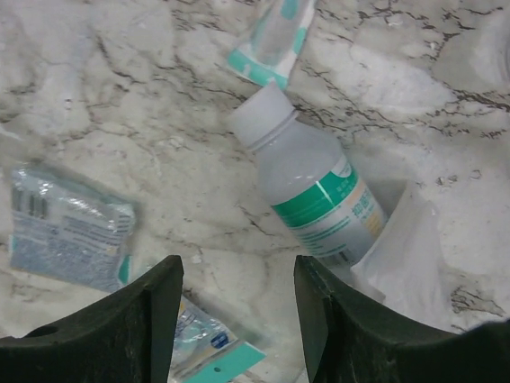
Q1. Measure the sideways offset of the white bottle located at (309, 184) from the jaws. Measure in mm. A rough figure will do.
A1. 31 millimetres to the right, more or less.

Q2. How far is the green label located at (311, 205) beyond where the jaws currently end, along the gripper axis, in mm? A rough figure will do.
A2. 22 millimetres in the pointing direction.

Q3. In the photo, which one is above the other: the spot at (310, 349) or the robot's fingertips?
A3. In the photo, the robot's fingertips are above the spot at (310, 349).

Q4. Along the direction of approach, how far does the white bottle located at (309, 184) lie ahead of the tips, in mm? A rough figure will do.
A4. Something like 27 millimetres.

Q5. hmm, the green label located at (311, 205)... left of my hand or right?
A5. I'm going with right.

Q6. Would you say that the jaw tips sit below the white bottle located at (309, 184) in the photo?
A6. Yes.

